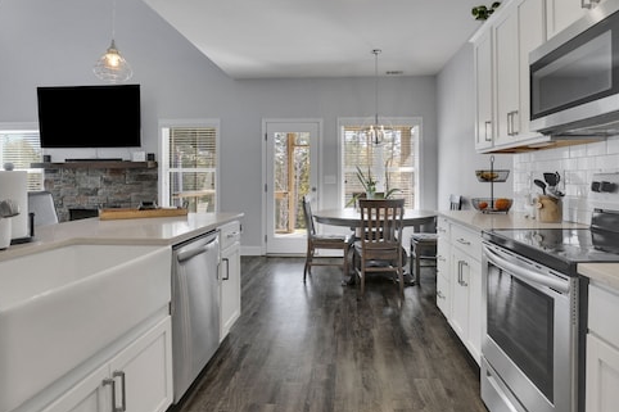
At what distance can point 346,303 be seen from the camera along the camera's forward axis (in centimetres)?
373

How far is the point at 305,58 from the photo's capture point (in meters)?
4.80

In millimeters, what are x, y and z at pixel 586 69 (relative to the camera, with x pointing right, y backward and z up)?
(1136, -1611, 559)

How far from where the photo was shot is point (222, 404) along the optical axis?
2.13m

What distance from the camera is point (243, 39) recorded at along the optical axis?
162 inches

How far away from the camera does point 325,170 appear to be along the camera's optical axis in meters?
5.83

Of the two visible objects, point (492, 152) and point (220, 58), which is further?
point (220, 58)

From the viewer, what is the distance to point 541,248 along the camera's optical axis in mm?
1469

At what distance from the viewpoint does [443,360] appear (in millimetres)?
2596

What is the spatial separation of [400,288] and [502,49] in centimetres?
236

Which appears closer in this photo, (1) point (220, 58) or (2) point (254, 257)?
(1) point (220, 58)

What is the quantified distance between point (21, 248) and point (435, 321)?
278 cm

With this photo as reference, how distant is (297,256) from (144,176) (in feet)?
8.10

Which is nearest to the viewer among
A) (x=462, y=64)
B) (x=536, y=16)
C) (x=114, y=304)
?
(x=114, y=304)

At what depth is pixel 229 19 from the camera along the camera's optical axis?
360 cm

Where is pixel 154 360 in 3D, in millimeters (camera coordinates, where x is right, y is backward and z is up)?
(-649, -1788, -644)

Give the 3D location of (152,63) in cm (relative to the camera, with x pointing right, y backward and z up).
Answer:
(-228, -589, 208)

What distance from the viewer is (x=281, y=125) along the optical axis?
19.2 feet

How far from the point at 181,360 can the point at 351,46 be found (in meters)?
3.54

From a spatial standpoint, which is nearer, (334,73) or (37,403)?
(37,403)

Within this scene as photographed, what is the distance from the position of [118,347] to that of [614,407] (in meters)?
1.54

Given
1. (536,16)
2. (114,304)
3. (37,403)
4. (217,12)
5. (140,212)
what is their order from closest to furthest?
(37,403)
(114,304)
(536,16)
(140,212)
(217,12)

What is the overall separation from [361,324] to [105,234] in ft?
6.48
